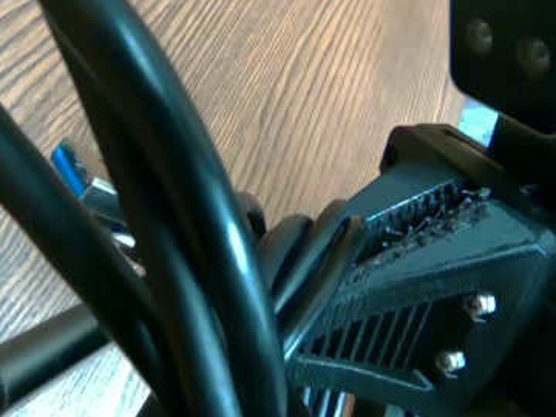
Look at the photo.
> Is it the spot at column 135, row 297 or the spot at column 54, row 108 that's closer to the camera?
The spot at column 135, row 297
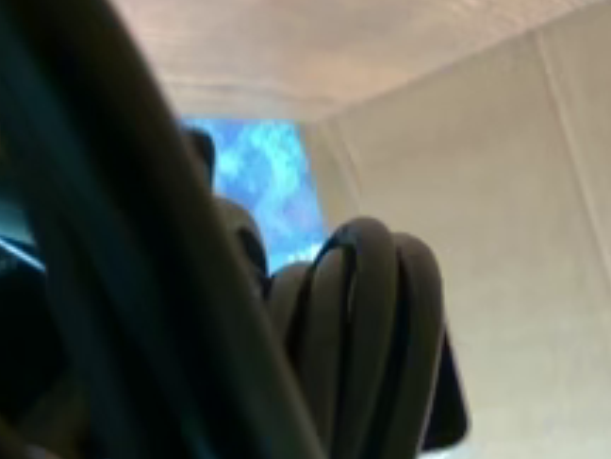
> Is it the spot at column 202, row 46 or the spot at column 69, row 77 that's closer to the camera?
The spot at column 69, row 77
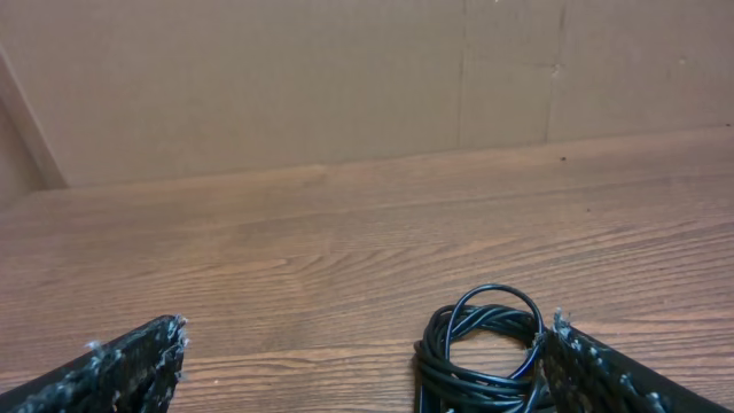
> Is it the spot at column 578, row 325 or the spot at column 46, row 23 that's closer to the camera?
The spot at column 578, row 325
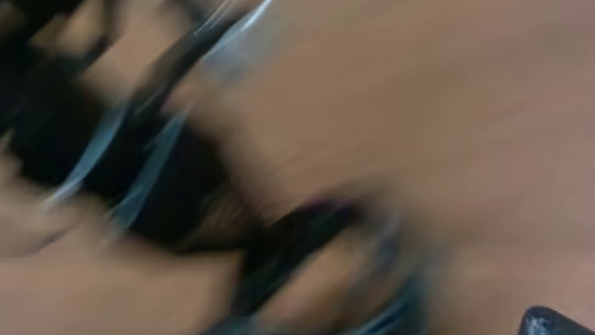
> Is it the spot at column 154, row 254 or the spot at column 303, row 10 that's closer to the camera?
The spot at column 154, row 254
